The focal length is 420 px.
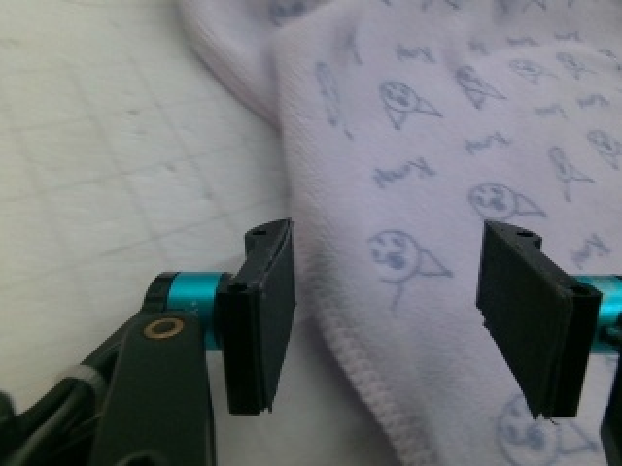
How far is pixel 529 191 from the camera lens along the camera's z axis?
0.560 ft

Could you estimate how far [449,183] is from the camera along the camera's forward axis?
0.518 ft

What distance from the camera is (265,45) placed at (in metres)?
0.17

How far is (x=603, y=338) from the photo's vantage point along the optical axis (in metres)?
0.07

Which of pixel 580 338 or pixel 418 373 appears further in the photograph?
pixel 418 373

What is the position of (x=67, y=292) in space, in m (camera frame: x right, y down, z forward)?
(-0.057, 0.014, 0.103)

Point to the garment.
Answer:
(391, 292)

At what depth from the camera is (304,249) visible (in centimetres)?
10.4

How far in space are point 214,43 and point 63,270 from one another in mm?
100

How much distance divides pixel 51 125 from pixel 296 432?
0.361ft

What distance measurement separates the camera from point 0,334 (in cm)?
9.5

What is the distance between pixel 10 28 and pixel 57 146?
2.17 inches

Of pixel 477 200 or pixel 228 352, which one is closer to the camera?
pixel 228 352

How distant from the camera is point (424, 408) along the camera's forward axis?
0.09 metres

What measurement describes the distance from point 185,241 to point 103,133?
0.148 ft

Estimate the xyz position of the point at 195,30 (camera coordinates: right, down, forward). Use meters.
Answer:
(-0.044, -0.078, 0.165)

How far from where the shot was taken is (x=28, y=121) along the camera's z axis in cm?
12.8

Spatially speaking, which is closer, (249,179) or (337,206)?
(337,206)
